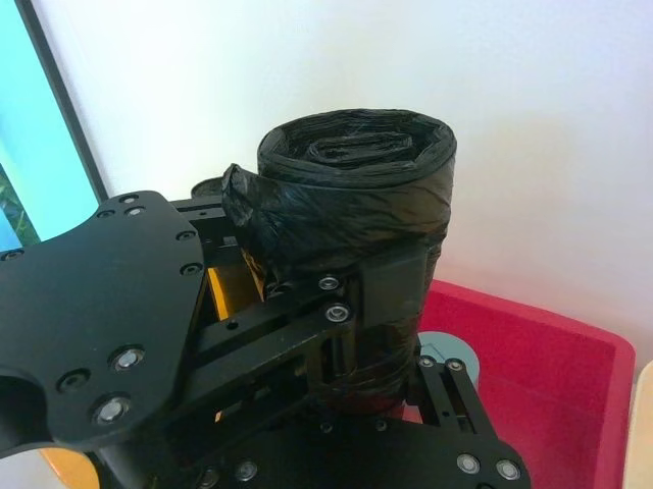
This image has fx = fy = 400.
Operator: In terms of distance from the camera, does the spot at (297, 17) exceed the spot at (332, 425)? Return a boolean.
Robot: True
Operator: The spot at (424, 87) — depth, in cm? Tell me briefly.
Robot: Depth: 31.5 cm.
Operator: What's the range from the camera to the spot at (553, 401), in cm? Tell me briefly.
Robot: Looks like 31.1 cm.
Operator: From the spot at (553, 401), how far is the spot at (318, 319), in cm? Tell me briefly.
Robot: Somewhere around 30.3 cm.
